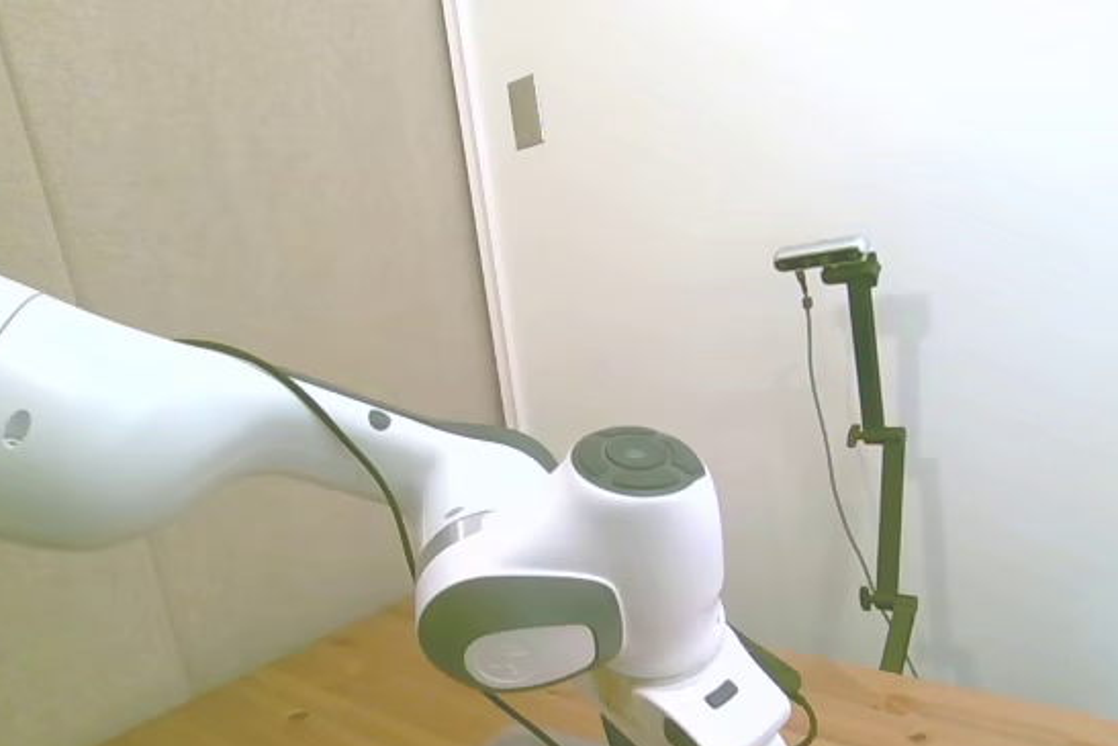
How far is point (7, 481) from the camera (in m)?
0.32
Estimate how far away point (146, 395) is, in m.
0.34
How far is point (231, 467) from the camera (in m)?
0.42
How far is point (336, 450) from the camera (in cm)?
47.1
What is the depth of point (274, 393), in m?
0.43
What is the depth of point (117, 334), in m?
0.36
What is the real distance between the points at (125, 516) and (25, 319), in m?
0.09
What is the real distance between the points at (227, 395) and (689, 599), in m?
0.26
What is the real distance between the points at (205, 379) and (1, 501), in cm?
9.9
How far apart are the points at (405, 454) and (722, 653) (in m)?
0.23
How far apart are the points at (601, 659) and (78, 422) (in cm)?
27.0
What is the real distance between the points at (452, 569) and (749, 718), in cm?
19.2
